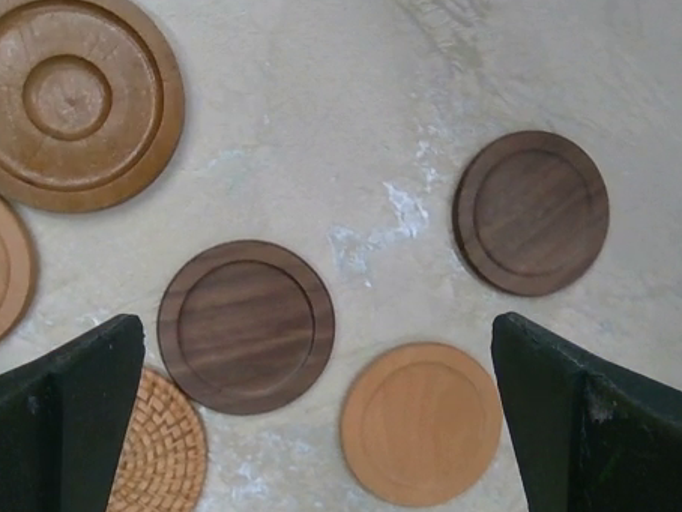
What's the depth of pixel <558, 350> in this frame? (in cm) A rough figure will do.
The estimated depth of pixel <558, 350> from the camera is 11 centimeters.
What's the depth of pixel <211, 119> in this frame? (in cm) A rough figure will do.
The estimated depth of pixel <211, 119> from the camera is 30 centimeters.
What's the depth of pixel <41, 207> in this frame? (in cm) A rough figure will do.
The estimated depth of pixel <41, 207> from the camera is 28 centimeters.
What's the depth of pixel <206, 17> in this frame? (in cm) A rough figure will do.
The estimated depth of pixel <206, 17> from the camera is 29 centimeters.
